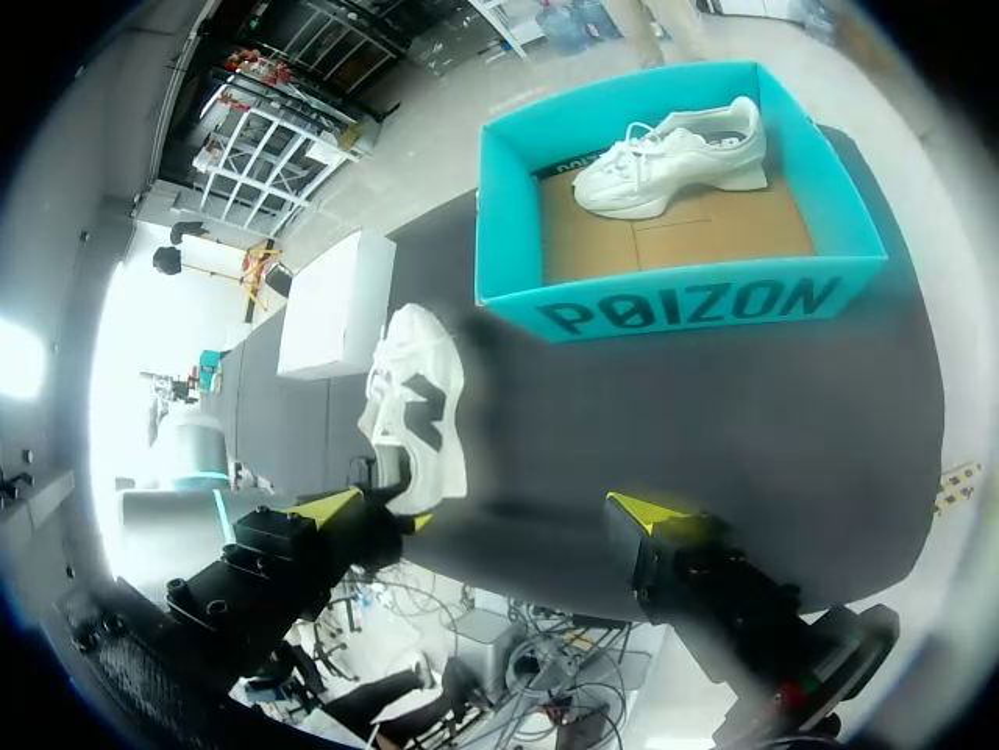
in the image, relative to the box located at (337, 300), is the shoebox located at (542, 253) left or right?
right

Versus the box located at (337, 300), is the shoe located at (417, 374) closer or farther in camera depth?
closer

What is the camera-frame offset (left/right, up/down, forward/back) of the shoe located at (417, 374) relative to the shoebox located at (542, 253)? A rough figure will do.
166mm to the left, 176mm down and 47mm back

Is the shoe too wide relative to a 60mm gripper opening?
yes

